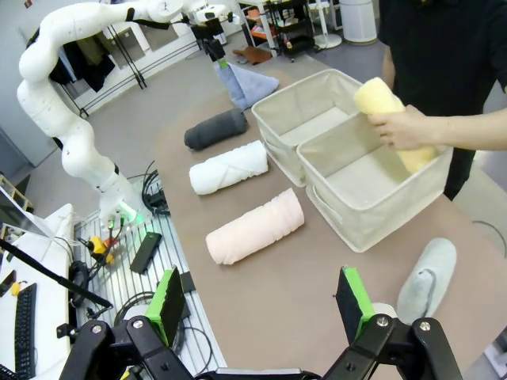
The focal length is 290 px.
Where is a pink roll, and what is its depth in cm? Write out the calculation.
Location: (264, 225)
Edge pixels: (211, 255), (300, 205)
Span in the image = √((300 - 211)² + (255 - 205)²) = 102 px
Real span ≈ 21.2 cm
Distance from the camera = focal length · real span / span in the image = 290 · 21.2 / 102 = 60.3 cm
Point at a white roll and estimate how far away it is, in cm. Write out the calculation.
Location: (223, 170)
Edge pixels: (190, 183), (266, 154)
Span in the image = √((266 - 190)² + (183 - 154)²) = 81 px
Real span ≈ 20.9 cm
Distance from the camera = focal length · real span / span in the image = 290 · 20.9 / 81 = 74.8 cm
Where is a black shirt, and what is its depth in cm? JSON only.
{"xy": [447, 43], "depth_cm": 45.7}
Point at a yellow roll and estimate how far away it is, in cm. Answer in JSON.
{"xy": [374, 98], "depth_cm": 49.2}
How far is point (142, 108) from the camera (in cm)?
326.9
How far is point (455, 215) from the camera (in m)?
0.530
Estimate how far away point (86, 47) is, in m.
3.097
